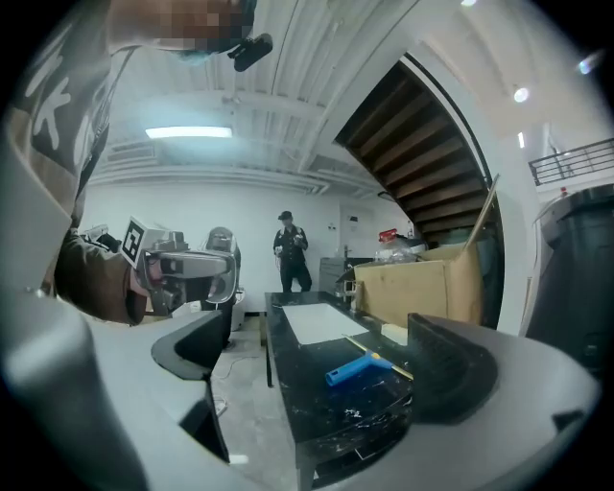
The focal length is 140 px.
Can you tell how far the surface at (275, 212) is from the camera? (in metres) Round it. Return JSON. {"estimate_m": 2.8}
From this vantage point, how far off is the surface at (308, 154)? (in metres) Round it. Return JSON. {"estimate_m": 1.9}
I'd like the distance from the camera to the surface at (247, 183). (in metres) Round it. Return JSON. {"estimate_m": 2.5}
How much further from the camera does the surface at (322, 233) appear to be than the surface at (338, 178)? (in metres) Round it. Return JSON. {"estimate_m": 0.5}
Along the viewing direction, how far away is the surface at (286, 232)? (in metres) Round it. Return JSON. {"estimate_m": 2.3}
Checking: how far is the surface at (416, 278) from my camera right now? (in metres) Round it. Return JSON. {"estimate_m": 0.4}
